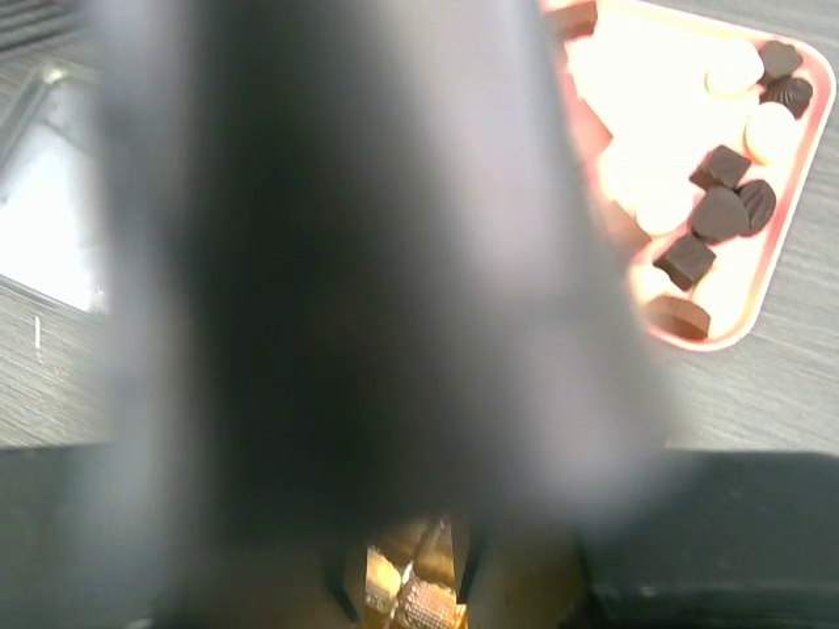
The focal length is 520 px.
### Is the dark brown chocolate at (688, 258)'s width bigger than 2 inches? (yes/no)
no

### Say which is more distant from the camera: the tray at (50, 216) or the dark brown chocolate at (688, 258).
The farther one is the tray.

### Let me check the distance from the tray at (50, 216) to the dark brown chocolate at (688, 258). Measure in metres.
Looks like 0.464 metres.

